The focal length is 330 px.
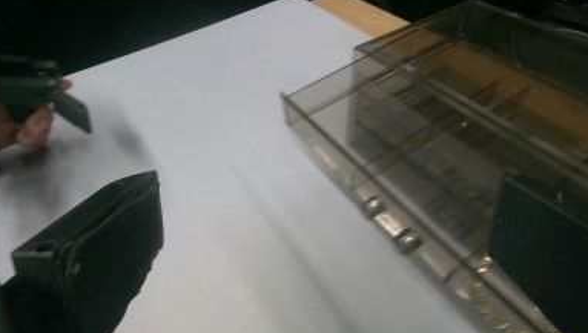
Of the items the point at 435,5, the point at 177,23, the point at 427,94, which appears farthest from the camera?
the point at 435,5

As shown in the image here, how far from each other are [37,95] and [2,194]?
4.72 inches

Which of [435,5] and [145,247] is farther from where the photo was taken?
[435,5]

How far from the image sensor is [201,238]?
270 millimetres

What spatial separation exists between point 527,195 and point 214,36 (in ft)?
1.611

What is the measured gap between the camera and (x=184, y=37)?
0.493m

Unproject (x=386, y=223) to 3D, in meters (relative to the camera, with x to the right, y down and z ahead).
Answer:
(0.048, 0.030, 0.176)

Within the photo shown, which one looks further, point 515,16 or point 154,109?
point 154,109

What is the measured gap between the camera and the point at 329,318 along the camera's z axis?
0.225 m

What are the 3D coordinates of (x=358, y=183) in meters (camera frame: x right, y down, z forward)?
(0.037, 0.010, 0.193)

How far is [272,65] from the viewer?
0.429m

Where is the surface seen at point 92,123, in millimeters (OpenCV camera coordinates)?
(-228, -49, 374)

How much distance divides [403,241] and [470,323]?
0.341 ft

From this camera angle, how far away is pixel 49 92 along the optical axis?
265 mm

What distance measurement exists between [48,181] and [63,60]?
25.1 centimetres

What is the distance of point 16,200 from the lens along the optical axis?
1.004ft

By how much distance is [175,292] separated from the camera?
24.2 centimetres

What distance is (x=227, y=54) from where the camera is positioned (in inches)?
17.89

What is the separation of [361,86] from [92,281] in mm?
234

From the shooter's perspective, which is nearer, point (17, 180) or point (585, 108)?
point (585, 108)

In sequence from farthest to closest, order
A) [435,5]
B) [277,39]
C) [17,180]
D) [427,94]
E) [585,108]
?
[435,5] → [277,39] → [17,180] → [585,108] → [427,94]

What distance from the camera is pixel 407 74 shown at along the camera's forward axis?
0.221 metres

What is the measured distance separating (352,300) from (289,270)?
0.161ft
